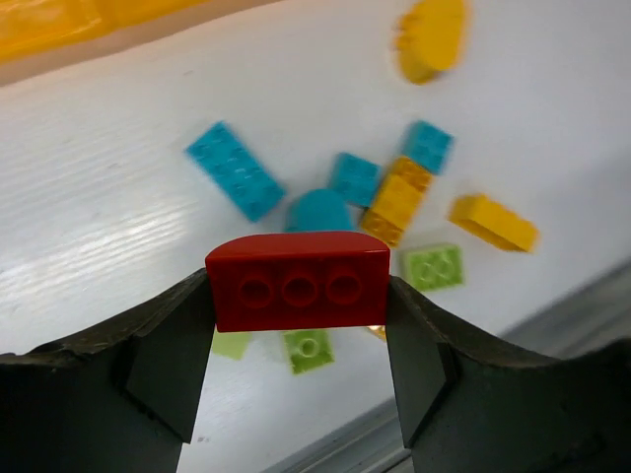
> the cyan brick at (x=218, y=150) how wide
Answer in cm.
2.9 cm.
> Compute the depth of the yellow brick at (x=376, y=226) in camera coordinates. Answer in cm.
27.8 cm.
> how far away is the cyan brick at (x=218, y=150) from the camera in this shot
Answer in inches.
9.7 in.
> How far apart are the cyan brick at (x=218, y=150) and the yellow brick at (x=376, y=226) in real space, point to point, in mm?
120 mm.
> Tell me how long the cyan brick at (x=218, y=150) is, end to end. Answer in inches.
2.5 in.
